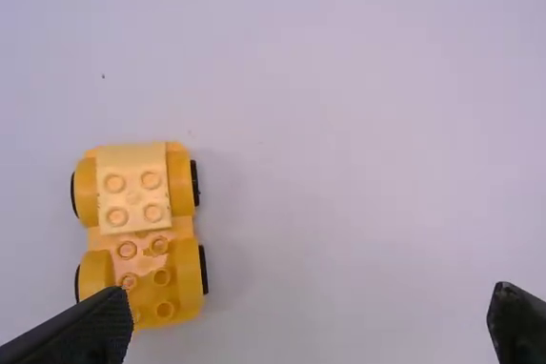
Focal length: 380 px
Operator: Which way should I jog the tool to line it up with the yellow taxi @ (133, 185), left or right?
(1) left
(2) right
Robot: 1
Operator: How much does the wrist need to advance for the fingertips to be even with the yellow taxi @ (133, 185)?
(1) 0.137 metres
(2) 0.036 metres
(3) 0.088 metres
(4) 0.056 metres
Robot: 3
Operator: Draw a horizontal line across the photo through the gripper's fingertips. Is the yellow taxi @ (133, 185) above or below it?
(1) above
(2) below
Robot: 1
